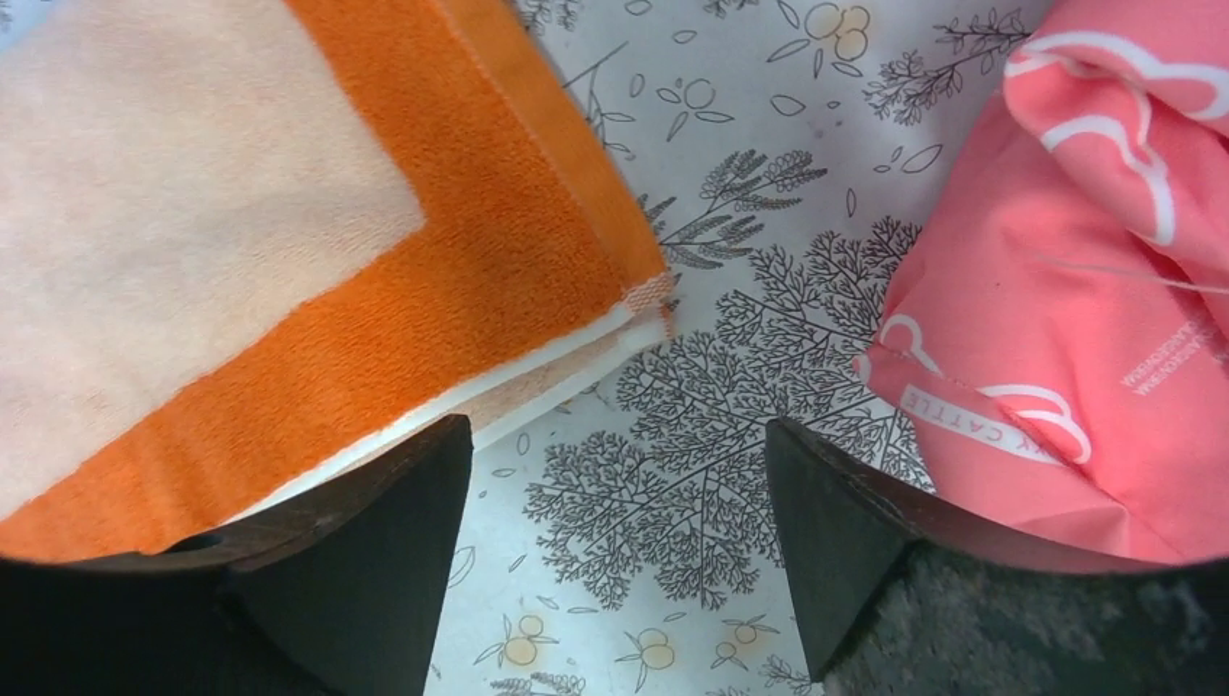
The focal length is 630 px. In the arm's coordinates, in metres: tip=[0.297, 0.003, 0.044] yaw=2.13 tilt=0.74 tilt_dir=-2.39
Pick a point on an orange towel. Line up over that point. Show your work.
Orange towel: at (331, 254)
Going straight down, the gripper lands at: (642, 389)
Error right in the image: about -0.094 m
Error up in the image: about 0.041 m
Image right, in the arm's axes = (cos(yaw), sin(yaw)) = (cos(2.13), sin(2.13)) = (-0.531, 0.848)
Image up, in the arm's axes = (-sin(yaw), cos(yaw)) = (-0.848, -0.531)
Move = error right * image right + error up * image up = -0.094 * (-0.531, 0.848) + 0.041 * (-0.848, -0.531) = (0.015, -0.101) m
Goal = tip + move = (0.297, 0.003) + (0.015, -0.101) = (0.312, -0.098) m
Distance to move = sqrt(0.015^2 + (-0.101)^2) = 0.102 m
Lined up to begin with (within 0.02 m)? 0.102 >= 0.02, so no
